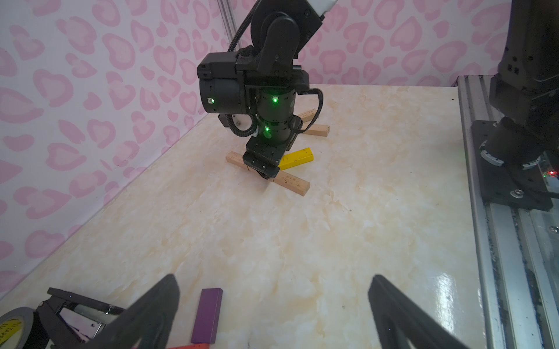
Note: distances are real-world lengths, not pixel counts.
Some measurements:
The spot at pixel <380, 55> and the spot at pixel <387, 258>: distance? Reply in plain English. Going straight from the spot at pixel <380, 55> to the spot at pixel <387, 258> covers 22.7 inches.
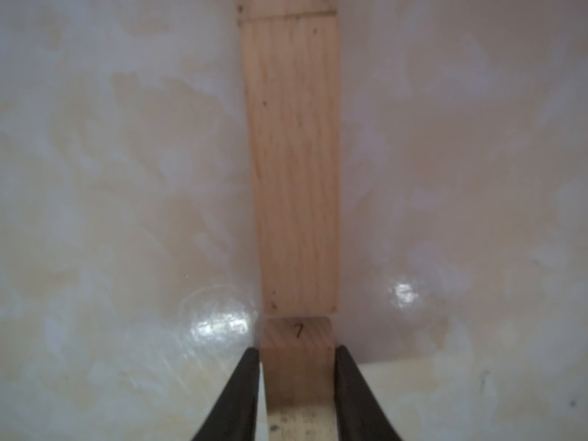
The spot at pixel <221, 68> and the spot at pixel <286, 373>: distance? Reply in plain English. Going straight from the spot at pixel <221, 68> to the spot at pixel <286, 373> covers 3.7 inches.
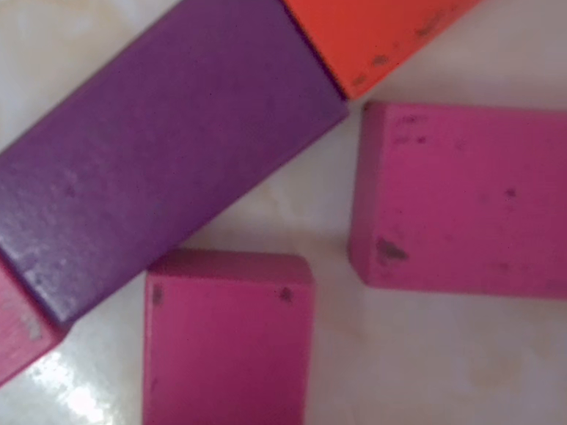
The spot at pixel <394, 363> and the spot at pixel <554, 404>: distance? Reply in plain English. Going straight from the spot at pixel <394, 363> to the spot at pixel <554, 404> covers 1.3 inches.
